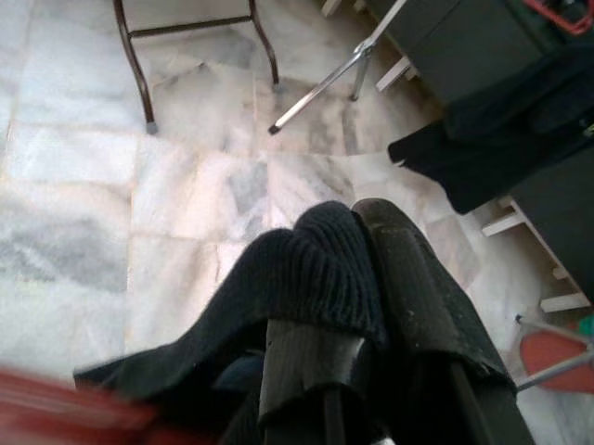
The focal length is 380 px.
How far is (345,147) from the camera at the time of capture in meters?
1.235

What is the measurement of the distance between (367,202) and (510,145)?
3.117ft

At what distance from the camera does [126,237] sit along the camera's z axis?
0.818 meters

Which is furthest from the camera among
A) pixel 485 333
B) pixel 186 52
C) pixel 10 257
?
pixel 186 52

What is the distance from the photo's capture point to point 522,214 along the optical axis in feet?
4.043

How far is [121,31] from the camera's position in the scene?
2.775ft

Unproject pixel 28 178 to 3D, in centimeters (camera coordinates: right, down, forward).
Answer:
(-56.7, -8.4, 78.4)

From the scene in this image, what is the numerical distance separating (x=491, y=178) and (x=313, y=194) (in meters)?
0.479

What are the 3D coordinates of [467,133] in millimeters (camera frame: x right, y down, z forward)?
(393, -198, 863)

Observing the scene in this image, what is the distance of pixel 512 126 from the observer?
0.849m

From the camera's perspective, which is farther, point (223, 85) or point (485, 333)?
point (223, 85)

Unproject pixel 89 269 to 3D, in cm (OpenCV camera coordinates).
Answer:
(-42.8, 10.5, 76.9)

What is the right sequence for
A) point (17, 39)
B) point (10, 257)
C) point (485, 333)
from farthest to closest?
point (17, 39) → point (10, 257) → point (485, 333)

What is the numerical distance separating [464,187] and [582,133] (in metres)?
0.304

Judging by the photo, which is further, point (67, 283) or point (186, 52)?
point (186, 52)

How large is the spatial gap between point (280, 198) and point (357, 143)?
40.5cm

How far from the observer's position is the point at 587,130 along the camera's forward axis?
79.5 cm

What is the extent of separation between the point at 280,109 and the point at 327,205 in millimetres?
1133

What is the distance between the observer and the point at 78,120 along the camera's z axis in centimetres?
86.5

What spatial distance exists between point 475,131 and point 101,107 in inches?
34.92

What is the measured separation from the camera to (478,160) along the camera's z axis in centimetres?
95.9

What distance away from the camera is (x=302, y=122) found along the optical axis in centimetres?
118.4

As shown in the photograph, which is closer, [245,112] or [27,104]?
[27,104]
